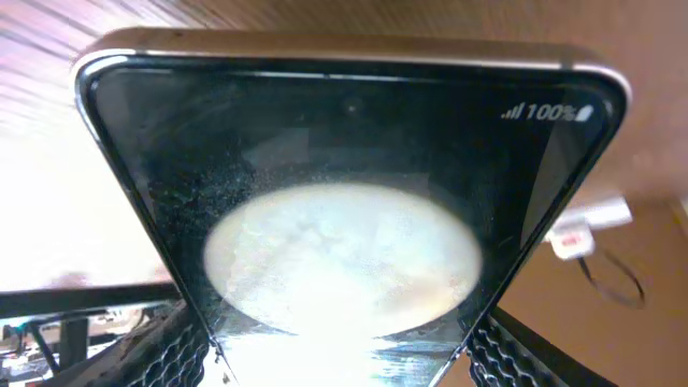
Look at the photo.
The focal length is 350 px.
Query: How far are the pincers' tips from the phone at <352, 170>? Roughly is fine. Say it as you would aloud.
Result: Fifty-four millimetres
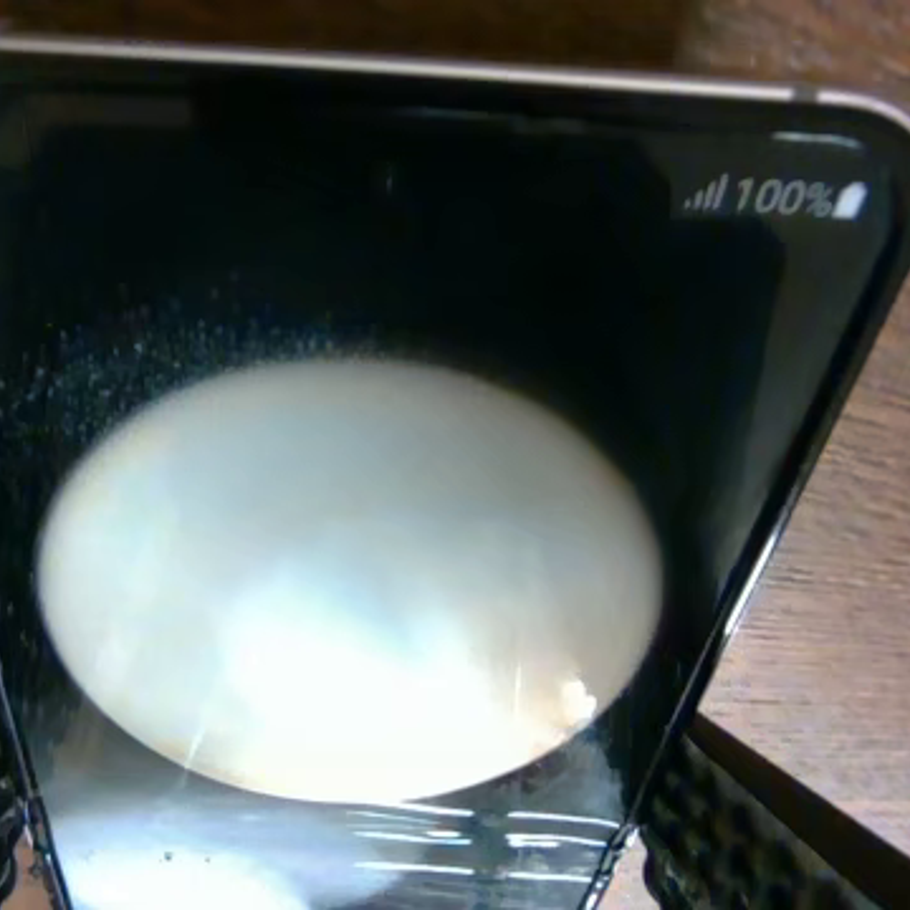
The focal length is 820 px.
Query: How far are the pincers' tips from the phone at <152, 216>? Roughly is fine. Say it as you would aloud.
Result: Sixty-six millimetres
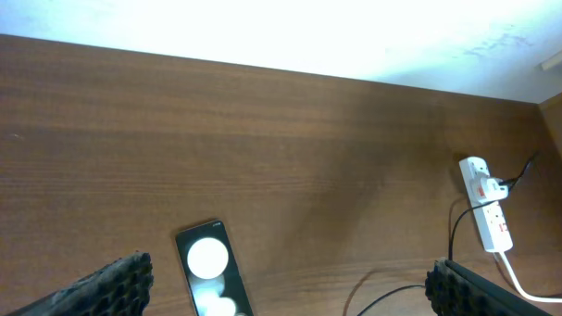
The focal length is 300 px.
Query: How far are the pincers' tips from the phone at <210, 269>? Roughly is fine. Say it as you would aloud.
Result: Three hundred seventy millimetres
